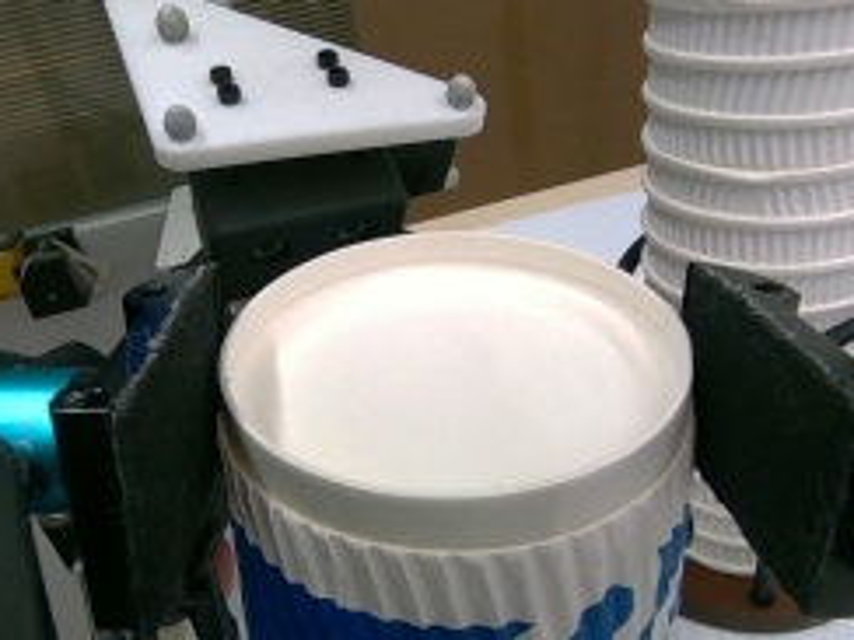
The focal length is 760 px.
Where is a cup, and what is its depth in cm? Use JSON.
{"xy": [446, 519], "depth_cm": 7.7}
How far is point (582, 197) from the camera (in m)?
0.640
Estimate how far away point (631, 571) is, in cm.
8.5
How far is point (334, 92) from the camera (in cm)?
15.9
